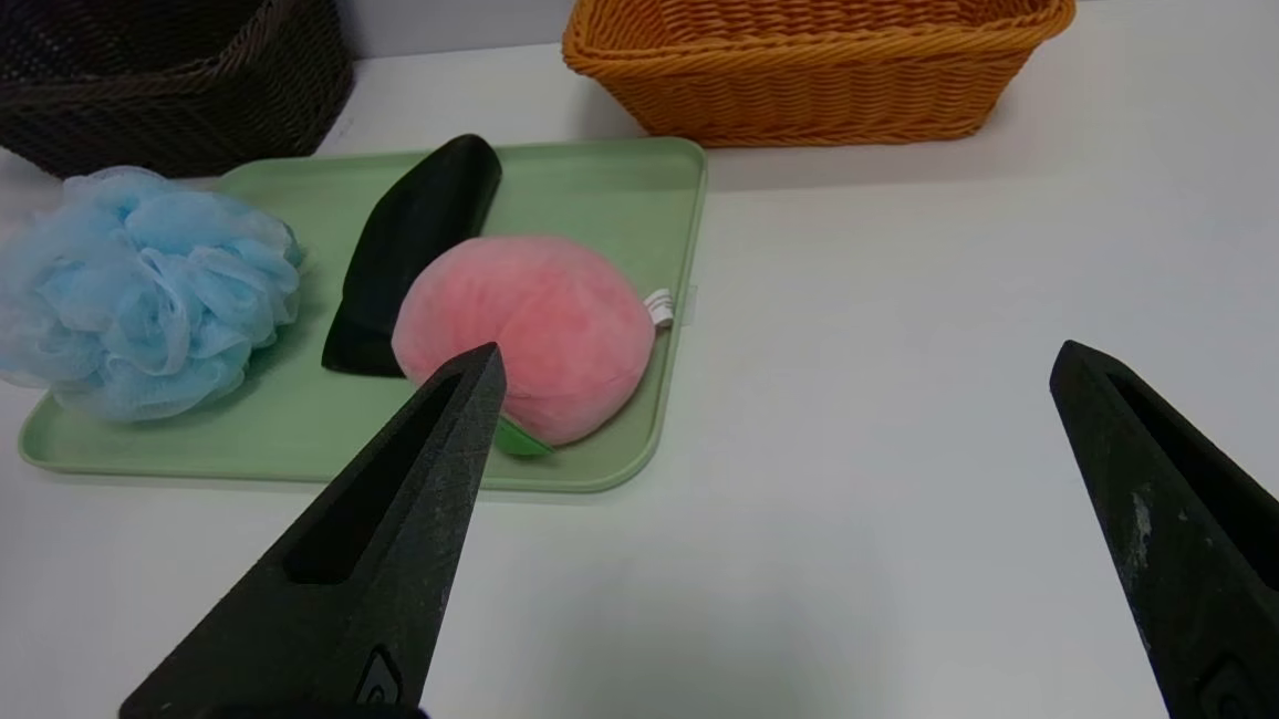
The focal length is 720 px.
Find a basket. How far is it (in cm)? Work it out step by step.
Position in the image: (735, 69)
Edges: (572, 69), (1019, 69)
Size in pixels = 1019 − 572 = 447 px
Actual size ≈ 25.1 cm
Depth = focal length × actual size ÷ size in pixels = 720 × 25.1 ÷ 447 = 40.4 cm
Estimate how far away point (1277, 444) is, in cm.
30.9
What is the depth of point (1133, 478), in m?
0.093
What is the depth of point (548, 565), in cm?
32.6
